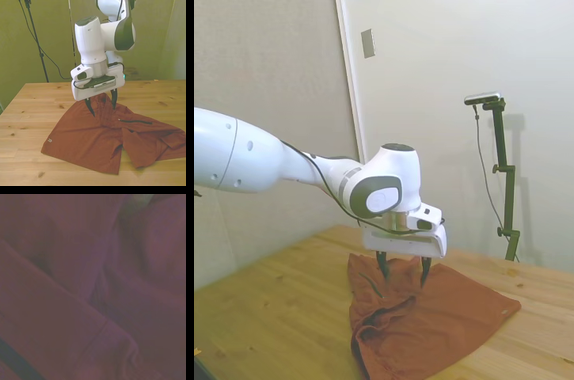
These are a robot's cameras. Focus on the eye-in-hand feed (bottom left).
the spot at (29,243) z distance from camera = 0.234 meters
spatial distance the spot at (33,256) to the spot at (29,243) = 0.009 meters
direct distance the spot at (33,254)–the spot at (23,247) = 0.008 meters
